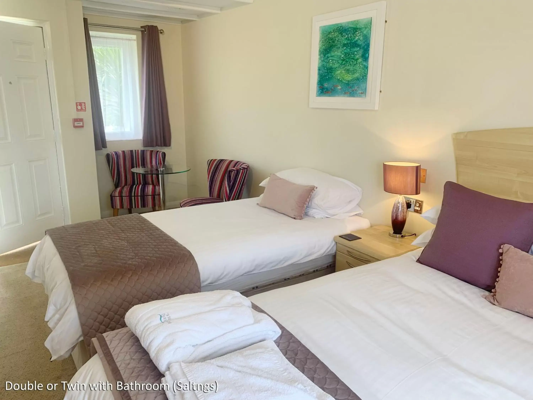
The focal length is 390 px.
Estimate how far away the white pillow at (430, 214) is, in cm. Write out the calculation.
Endpoints: (420, 214), (439, 214)
True size ≈ 11.2 cm
Apparent size = 439 - 420 = 19 px
Distance = focal length × true size / apparent size = 390 × 11.2 / 19 = 229.9 cm
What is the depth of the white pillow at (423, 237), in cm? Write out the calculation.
Endpoints: (434, 228), (417, 246)
True size ≈ 15.2 cm
Apparent size = √((434 - 417)² + (246 - 228)²) = 25 px
Distance = focal length × true size / apparent size = 390 × 15.2 / 25 = 237.1 cm
